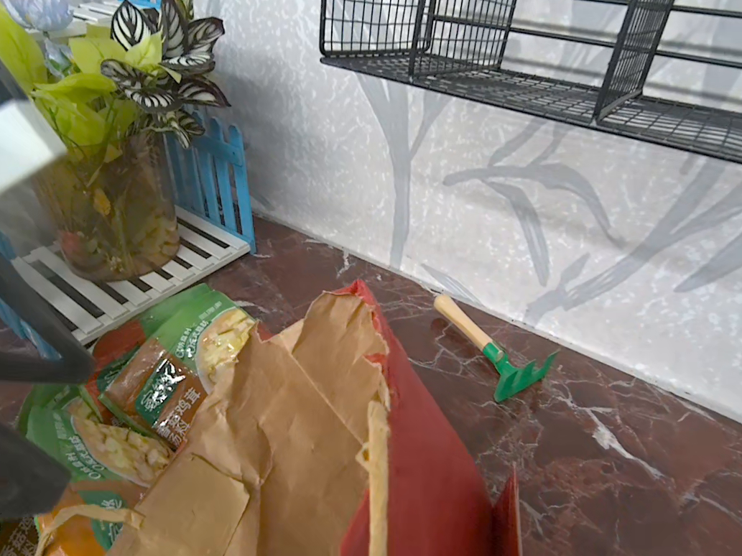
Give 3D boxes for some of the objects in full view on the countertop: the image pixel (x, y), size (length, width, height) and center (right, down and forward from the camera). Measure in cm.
green hand rake: [513, 380]; [13.1, 7.2, 2.3]; [13.8, 7.0, 55.2] cm

